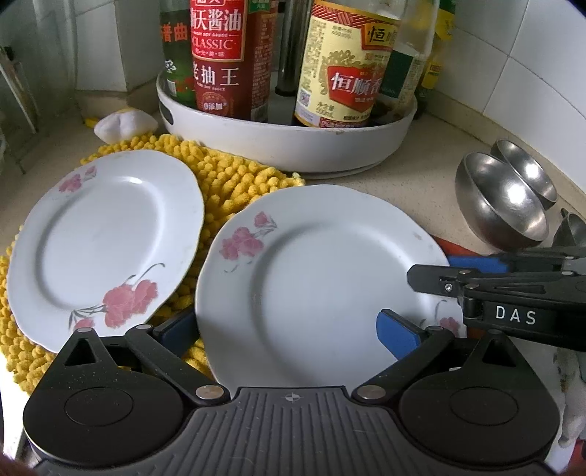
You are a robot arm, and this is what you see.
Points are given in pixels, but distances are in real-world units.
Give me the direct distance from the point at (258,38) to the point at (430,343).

around 19.6 centimeters

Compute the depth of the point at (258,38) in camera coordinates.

around 14.4 centimeters

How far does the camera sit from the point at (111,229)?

around 16.6 centimeters

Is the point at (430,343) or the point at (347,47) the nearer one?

the point at (430,343)

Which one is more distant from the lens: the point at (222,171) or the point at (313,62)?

the point at (222,171)

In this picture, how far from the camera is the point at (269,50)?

around 16.0 centimeters

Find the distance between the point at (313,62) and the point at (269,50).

around 3.5 centimeters

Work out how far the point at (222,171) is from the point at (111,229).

around 9.6 centimeters

